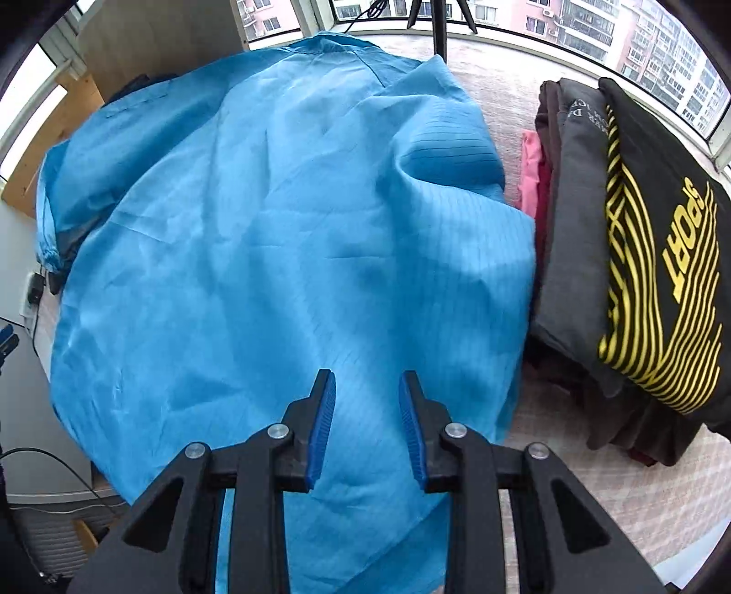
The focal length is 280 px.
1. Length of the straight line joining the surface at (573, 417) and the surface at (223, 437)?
That's roughly 23.8 centimeters.
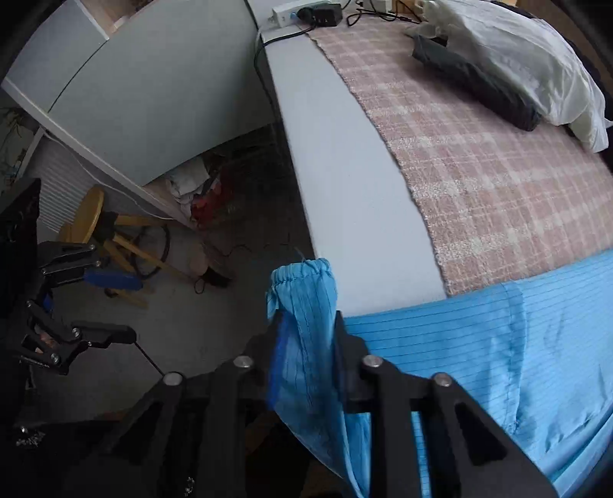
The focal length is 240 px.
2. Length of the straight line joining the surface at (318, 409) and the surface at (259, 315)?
That's roughly 88.4 centimeters.
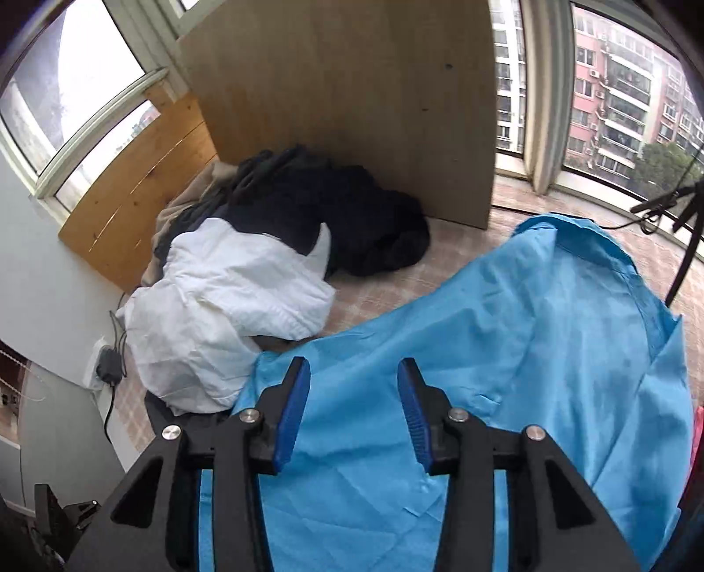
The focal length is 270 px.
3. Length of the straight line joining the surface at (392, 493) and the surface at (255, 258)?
That's roughly 26.2 centimeters.
